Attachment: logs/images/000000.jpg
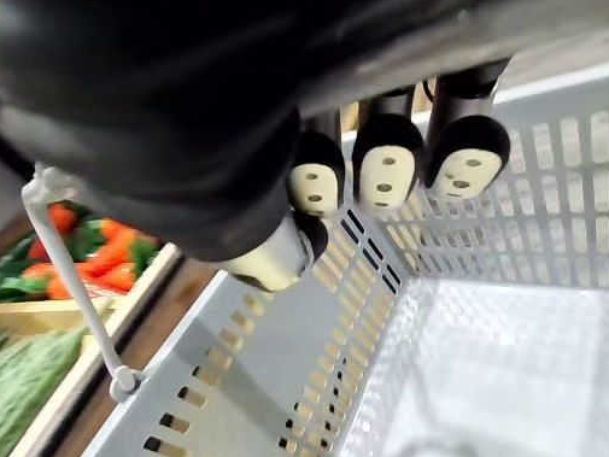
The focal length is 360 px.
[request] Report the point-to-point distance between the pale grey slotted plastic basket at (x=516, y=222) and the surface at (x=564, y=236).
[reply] About 1.3 in, straight-line.
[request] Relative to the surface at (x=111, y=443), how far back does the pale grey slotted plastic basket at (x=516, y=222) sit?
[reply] Approximately 3.6 in.
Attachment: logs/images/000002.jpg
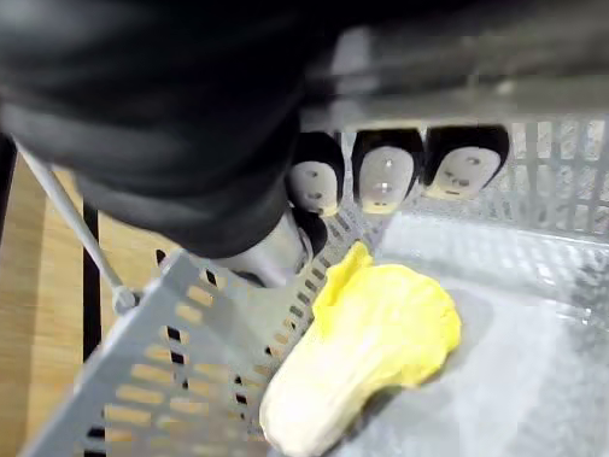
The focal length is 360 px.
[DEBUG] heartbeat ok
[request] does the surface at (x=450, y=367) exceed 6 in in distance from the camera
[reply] yes
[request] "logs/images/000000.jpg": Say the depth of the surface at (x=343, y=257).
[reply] The surface at (x=343, y=257) sits about 12.7 in away.
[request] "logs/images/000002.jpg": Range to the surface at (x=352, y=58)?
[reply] That's 2.4 in.
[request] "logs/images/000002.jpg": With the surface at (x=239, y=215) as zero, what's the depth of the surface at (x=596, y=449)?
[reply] About 5.2 in.
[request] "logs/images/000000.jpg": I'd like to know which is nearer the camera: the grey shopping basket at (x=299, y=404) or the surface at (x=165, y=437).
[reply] The surface at (x=165, y=437) is closest.
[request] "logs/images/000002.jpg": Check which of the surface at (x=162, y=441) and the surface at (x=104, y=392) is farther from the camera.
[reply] I think the surface at (x=162, y=441).
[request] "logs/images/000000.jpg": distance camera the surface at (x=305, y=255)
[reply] Maybe 4.5 in.
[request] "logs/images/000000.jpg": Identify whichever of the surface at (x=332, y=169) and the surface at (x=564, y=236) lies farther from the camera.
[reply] The surface at (x=564, y=236) is farther.
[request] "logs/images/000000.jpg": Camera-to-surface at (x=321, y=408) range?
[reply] The camera is 12.0 in from the surface at (x=321, y=408).
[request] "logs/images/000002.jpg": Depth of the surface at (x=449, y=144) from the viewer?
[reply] Somewhere near 3.5 in.
